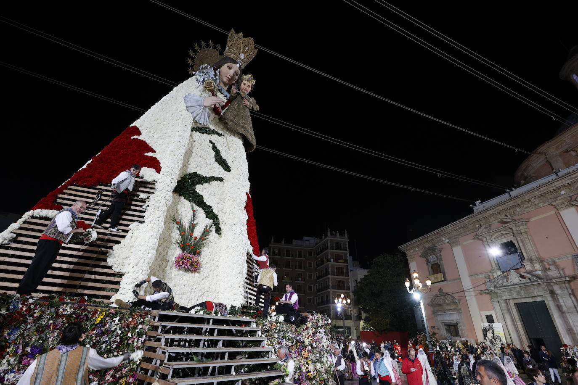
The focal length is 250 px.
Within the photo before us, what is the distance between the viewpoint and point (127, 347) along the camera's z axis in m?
4.19

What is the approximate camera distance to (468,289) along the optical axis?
18906mm

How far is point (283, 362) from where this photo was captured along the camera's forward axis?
5516 millimetres

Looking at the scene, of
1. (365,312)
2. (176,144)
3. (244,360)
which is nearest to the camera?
(244,360)

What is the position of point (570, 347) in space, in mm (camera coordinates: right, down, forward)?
(13840, 7618, 12195)

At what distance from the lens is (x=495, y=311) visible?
55.8 ft

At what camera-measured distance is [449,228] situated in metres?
21.3

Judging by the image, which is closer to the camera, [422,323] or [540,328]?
[540,328]

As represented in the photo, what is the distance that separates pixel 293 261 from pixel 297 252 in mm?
2016

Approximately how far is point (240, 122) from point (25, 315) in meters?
9.48

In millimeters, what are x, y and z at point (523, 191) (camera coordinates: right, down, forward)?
(17483, -47, 18500)

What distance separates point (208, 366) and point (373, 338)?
2755 cm

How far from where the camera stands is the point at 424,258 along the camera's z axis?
2359 cm

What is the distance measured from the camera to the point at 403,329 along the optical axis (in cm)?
2386

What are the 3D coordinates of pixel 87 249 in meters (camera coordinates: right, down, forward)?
(-5.05, 1.42, 6.22)

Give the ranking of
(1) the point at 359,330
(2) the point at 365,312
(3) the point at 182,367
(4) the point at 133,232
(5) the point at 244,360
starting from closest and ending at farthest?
(3) the point at 182,367 → (5) the point at 244,360 → (4) the point at 133,232 → (2) the point at 365,312 → (1) the point at 359,330

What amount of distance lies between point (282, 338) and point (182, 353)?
3.78m

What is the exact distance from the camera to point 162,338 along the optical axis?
4.08 meters

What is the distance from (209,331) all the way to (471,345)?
19546 mm

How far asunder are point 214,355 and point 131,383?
4.16ft

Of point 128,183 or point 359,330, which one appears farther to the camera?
point 359,330

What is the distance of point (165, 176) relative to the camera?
8.20m

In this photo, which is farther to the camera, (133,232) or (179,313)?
(133,232)
